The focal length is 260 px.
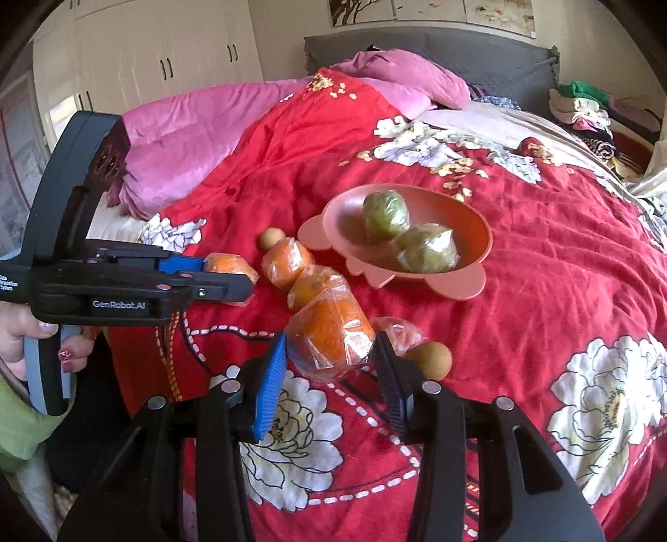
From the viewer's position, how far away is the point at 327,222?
0.230 m

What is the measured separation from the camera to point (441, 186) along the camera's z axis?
287mm

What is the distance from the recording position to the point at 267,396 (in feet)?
0.259

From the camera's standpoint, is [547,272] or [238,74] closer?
[547,272]

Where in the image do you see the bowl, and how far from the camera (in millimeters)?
(479, 233), 200 millimeters

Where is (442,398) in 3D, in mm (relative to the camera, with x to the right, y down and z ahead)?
(36, 39, 69)

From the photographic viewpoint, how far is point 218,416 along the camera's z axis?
2.44 inches

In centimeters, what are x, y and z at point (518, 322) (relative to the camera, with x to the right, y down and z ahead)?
(13.1, 3.3, 14.0)

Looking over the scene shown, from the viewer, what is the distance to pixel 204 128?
1.267 ft

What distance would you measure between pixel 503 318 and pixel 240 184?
0.404m

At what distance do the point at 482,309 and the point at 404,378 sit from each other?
0.108m

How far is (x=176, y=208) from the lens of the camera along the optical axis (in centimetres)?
32.7

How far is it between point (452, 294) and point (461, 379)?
55 millimetres

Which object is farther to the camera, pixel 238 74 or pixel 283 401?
pixel 238 74

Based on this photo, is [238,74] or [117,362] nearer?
[117,362]

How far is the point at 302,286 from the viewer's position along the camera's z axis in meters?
0.179

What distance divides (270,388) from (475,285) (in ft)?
0.473

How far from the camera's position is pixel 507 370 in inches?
4.88

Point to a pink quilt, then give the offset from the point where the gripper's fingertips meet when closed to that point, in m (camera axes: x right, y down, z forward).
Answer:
[187, 129], offset (-0.280, -0.321, 0.255)
